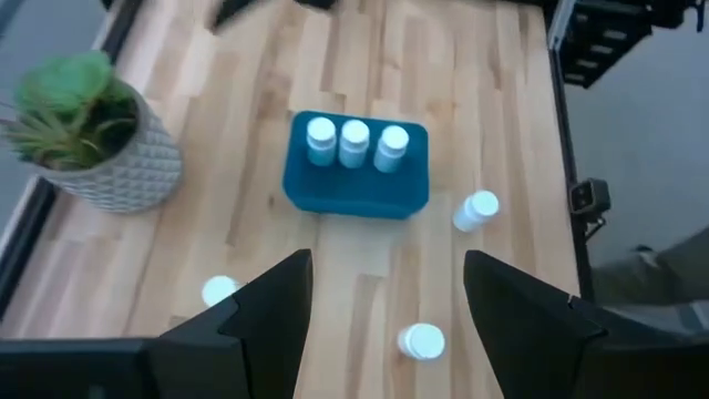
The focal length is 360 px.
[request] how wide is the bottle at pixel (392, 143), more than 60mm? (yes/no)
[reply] no
